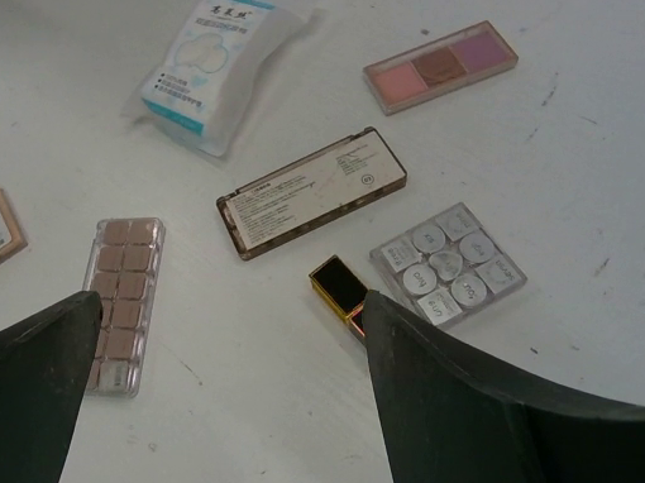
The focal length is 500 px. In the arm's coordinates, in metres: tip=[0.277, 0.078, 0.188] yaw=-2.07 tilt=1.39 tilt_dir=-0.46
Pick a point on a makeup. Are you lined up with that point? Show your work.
Makeup: pixel (463, 58)
Spot straight below the gripper: (296, 411)
Offset right in the picture ~ 0.139 m
Offset up in the picture ~ 0.252 m
Picture right, in the arm's axes = (cos(yaw), sin(yaw)) = (cos(-2.07), sin(-2.07)) = (-0.479, -0.878)
Picture up, in the arm's axes = (-sin(yaw), cos(yaw)) = (0.878, -0.479)
Move = offset right * picture right + offset up * picture up = 0.139 * (-0.479, -0.878) + 0.252 * (0.878, -0.479) = (0.155, -0.243) m
Target = tip + move = (0.277, 0.078) + (0.155, -0.243) = (0.432, -0.165) m
Length of the move = sqrt(0.155**2 + (-0.243)**2) = 0.288 m
Lined up (within 0.02 m)? 0.288 >= 0.02, so no
